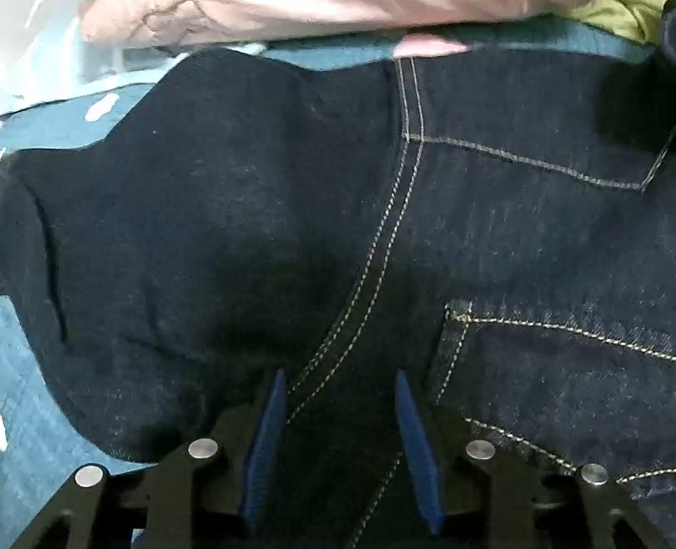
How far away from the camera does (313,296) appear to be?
147 millimetres

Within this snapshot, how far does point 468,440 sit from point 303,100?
167mm

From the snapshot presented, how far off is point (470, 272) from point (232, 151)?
0.112m

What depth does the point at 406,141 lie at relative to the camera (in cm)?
17.0

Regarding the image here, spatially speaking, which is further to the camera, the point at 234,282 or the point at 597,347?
the point at 234,282

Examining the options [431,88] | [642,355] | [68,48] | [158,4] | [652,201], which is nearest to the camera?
[642,355]

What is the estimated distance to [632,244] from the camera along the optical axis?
0.111 metres

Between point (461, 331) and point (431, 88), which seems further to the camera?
point (431, 88)

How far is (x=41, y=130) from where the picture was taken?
327 mm

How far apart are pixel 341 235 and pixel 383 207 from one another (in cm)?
2.1

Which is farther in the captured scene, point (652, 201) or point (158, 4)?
point (158, 4)

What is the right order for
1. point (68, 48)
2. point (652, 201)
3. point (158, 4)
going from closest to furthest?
point (652, 201)
point (158, 4)
point (68, 48)

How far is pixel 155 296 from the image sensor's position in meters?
0.145

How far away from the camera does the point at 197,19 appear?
0.234 metres

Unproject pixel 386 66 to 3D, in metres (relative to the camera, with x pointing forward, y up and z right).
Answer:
(0.187, 0.112, 0.026)

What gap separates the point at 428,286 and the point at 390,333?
22 millimetres

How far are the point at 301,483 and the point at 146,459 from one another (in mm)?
61

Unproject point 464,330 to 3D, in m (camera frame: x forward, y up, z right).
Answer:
(0.126, -0.019, 0.043)

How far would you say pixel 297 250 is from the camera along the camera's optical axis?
15.0 cm

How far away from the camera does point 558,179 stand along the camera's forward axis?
14.1cm

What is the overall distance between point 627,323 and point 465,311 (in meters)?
0.057

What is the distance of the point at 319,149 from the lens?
0.559ft

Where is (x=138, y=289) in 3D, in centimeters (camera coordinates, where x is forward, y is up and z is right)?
(14.7, -0.6, -8.3)
